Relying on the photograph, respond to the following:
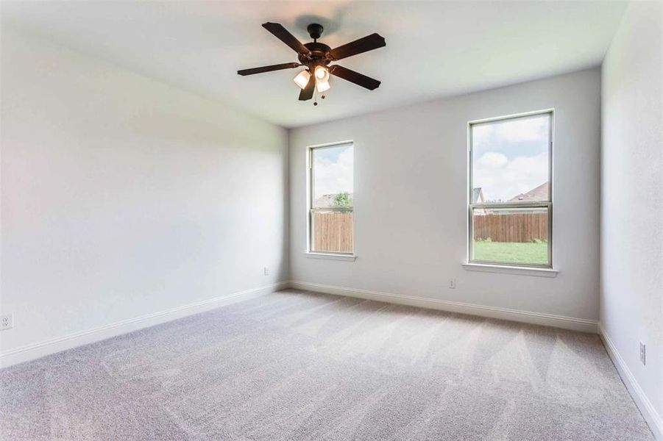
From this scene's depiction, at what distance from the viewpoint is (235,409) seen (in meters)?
1.95

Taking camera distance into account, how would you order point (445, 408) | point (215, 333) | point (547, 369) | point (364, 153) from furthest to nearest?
1. point (364, 153)
2. point (215, 333)
3. point (547, 369)
4. point (445, 408)

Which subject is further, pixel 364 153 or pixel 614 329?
pixel 364 153

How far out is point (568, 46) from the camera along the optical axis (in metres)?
2.76

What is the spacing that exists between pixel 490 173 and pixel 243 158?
127 inches

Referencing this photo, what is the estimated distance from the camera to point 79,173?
288cm

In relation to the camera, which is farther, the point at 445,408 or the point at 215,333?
the point at 215,333

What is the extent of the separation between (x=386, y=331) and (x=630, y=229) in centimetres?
214

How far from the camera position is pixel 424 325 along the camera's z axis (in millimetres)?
3471

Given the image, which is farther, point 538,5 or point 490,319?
point 490,319

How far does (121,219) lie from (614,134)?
4495 millimetres

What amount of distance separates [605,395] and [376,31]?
3047mm

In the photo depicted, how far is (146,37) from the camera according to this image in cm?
264

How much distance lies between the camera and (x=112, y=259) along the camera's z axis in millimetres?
3105

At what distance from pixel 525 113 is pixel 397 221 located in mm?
1915

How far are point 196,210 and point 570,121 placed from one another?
425cm

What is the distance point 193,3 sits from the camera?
7.29 ft

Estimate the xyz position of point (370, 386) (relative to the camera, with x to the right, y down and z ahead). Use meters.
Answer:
(0.27, 1.16, 2.23)

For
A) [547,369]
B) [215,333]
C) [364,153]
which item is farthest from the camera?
[364,153]

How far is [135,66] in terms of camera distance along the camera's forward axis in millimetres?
3143

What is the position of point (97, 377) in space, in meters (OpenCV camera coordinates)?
(-1.71, 1.15, 2.33)

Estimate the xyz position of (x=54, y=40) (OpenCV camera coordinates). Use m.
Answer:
(-2.33, -1.51, 2.69)

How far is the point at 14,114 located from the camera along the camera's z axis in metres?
2.52
